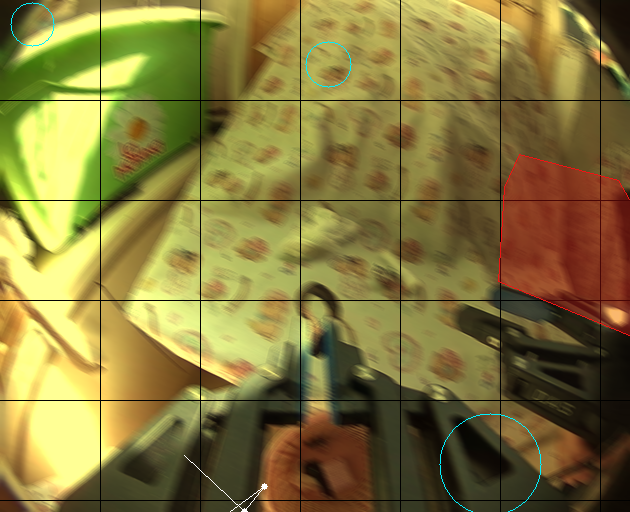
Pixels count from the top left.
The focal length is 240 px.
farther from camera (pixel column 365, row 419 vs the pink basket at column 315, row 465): the pink basket at column 315, row 465
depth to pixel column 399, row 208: 25.3 centimeters
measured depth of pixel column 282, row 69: 27.7 centimeters
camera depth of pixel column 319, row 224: 24.0 centimeters
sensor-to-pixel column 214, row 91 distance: 41.7 centimeters
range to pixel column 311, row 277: 22.6 centimeters
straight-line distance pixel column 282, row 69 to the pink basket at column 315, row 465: 74.6 centimeters
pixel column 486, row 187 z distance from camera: 22.8 centimeters
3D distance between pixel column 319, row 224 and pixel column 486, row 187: 21.1 centimeters
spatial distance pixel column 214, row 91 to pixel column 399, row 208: 49.1 centimeters
